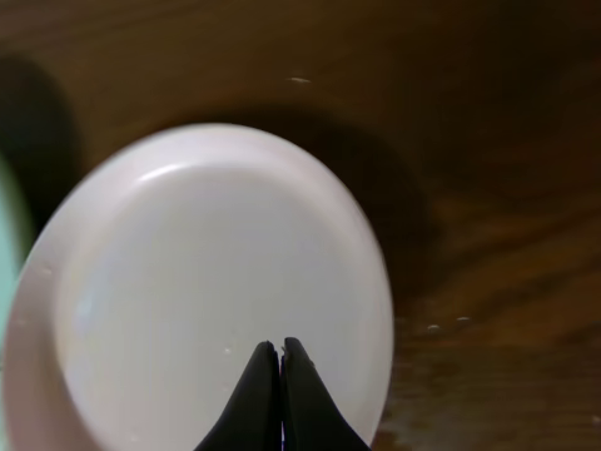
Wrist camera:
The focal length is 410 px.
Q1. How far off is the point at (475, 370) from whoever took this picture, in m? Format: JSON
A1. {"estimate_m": 0.182}

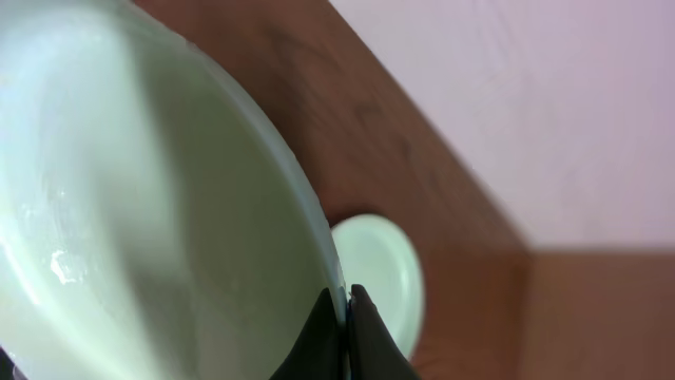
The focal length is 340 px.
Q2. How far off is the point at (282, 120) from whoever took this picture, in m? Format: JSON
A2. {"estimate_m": 0.354}

